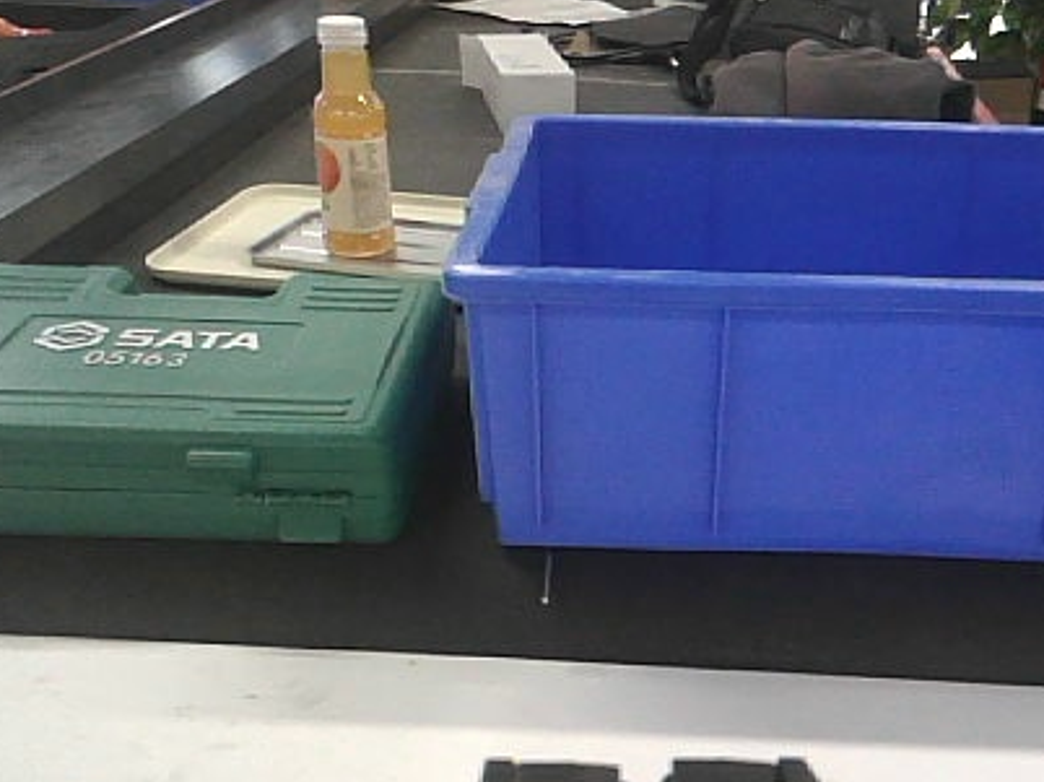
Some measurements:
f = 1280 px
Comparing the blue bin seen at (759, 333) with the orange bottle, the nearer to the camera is the blue bin.
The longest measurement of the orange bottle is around twenty centimetres.
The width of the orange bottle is six centimetres.
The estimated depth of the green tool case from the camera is seventy-three centimetres.
